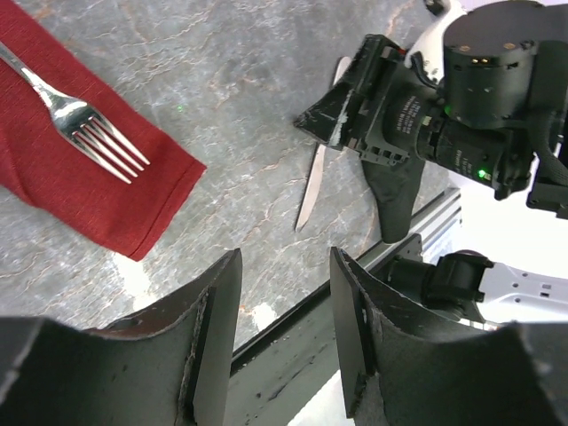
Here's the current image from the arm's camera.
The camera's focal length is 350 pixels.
In camera coordinates, the spot at (216, 210) has a depth of 32.2 cm.
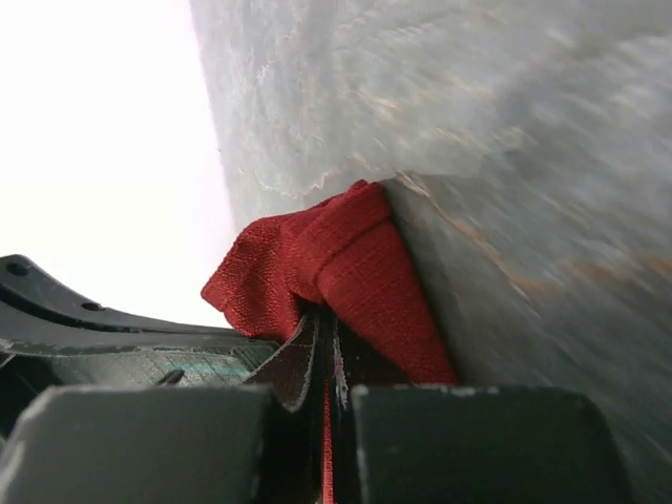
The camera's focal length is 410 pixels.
In camera coordinates, the spot at (363, 265) has a depth of 10.7 cm.
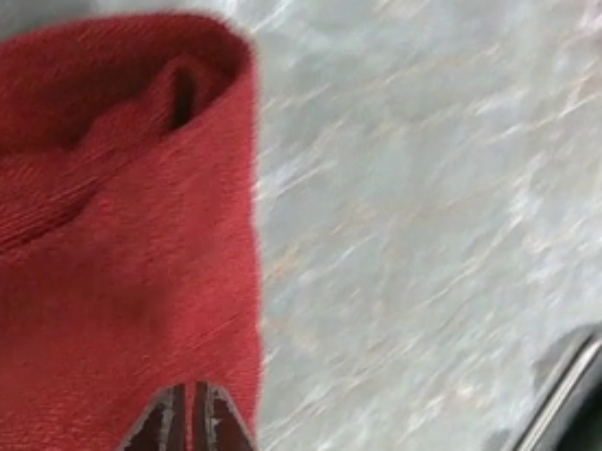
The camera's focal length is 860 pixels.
In camera coordinates, the spot at (341, 321) has a depth of 25.5 cm.
